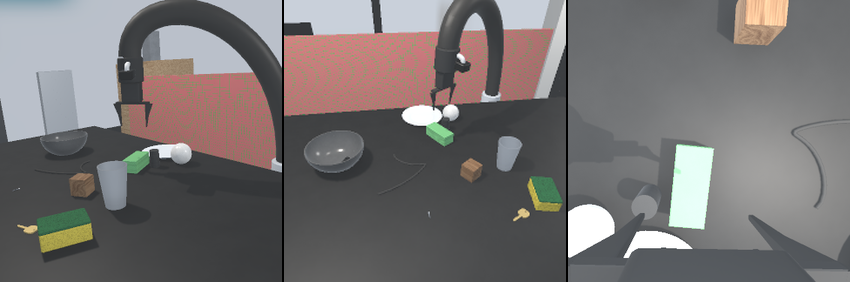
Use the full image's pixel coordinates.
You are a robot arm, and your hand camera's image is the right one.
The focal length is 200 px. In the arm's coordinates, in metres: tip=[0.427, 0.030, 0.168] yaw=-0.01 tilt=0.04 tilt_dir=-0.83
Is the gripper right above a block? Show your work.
Block: at (690, 186)
Going straight down, the gripper lands at: (690, 185)
Gap right in the picture ≈ 0.001 m
Gap up in the picture ≈ 0.000 m
Picture right, in the arm's axes = (cos(yaw), sin(yaw)) = (cos(-0.01), sin(-0.01)) = (1.000, -0.010)
Picture up, in the arm's axes = (-sin(yaw), cos(yaw)) = (0.010, 1.000)
Move = gap right × picture right + gap up × picture up = 0.001 × (1.000, -0.010) + 0.000 × (0.010, 1.000) = (0.001, 0.000) m
New position = tip + move = (0.427, 0.030) + (0.001, 0.000) = (0.428, 0.030) m
Length of the move = √(0.001² + 0.000²) = 0.001 m
Lined up (within 0.02 m)? 0.001 < 0.02, so yes
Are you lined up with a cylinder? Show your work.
Cylinder: at (647, 201)
Going straight down, the gripper lands at: (690, 185)
Gap right in the picture ≈ -0.050 m
Gap up in the picture ≈ -0.015 m
Picture right, in the arm's axes = (cos(yaw), sin(yaw)) = (cos(-0.01), sin(-0.01)) = (1.000, -0.010)
Picture up, in the arm's axes = (-sin(yaw), cos(yaw)) = (0.010, 1.000)
Move = gap right × picture right + gap up × picture up = -0.050 × (1.000, -0.010) + (-0.015) × (0.010, 1.000) = (-0.050, -0.014) m
New position = tip + move = (0.427, 0.030) + (-0.050, -0.014) = (0.377, 0.016) m
Length of the move = √((-0.050)² + (-0.014)²) = 0.052 m
Lined up (within 0.02 m)? 0.052 ≥ 0.02, so no
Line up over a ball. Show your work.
Ball: at (583, 229)
Going straight down, the gripper lands at: (690, 185)
Gap right in the picture ≈ -0.121 m
Gap up in the picture ≈ -0.046 m
Picture right, in the arm's axes = (cos(yaw), sin(yaw)) = (cos(-0.01), sin(-0.01)) = (1.000, -0.010)
Picture up, in the arm's axes = (-sin(yaw), cos(yaw)) = (0.010, 1.000)
Move = gap right × picture right + gap up × picture up = -0.121 × (1.000, -0.010) + (-0.046) × (0.010, 1.000) = (-0.121, -0.045) m
New position = tip + move = (0.427, 0.030) + (-0.121, -0.045) = (0.306, -0.015) m
Length of the move = √((-0.121)² + (-0.045)²) = 0.129 m
Lined up before the move (within 0.02 m)? 0.129 ≥ 0.02, so no
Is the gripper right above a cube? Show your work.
Cube: at (761, 14)
Going straight down, the gripper lands at: (690, 185)
Gap right in the picture ≈ 0.071 m
Gap up in the picture ≈ 0.191 m
Picture right, in the arm's axes = (cos(yaw), sin(yaw)) = (cos(-0.01), sin(-0.01)) = (1.000, -0.010)
Picture up, in the arm's axes = (-sin(yaw), cos(yaw)) = (0.010, 1.000)
Move = gap right × picture right + gap up × picture up = 0.071 × (1.000, -0.010) + 0.191 × (0.010, 1.000) = (0.073, 0.190) m
New position = tip + move = (0.427, 0.030) + (0.073, 0.190) = (0.500, 0.220) m
Length of the move = √(0.073² + 0.190²) = 0.204 m
Lined up (within 0.02 m)? 0.204 ≥ 0.02, so no
